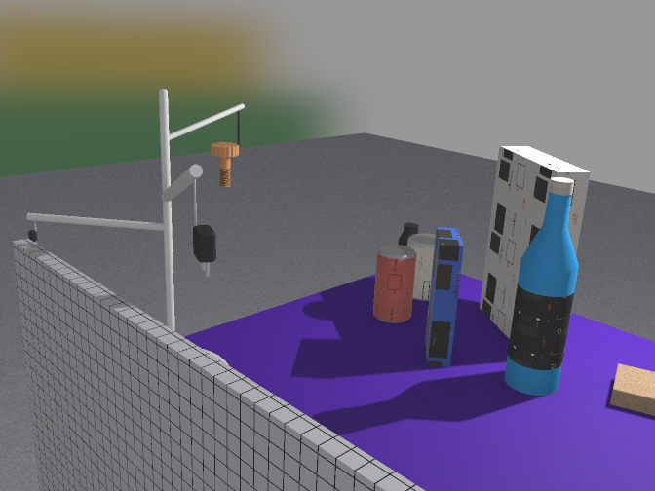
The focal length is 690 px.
What's the camera's distance to the can located at column 394, row 283 (mm)? Answer: ~1143 millimetres
what depth is the bottle located at column 544, row 299 at
Report lengths in mm. Answer: ~920 millimetres
What's the z-distance of the surface at column 168, row 371 from the camera (mm)? Answer: ~638 millimetres
Tell which is farther away: the surface at column 496, row 301 or the surface at column 134, row 431. Answer: the surface at column 496, row 301
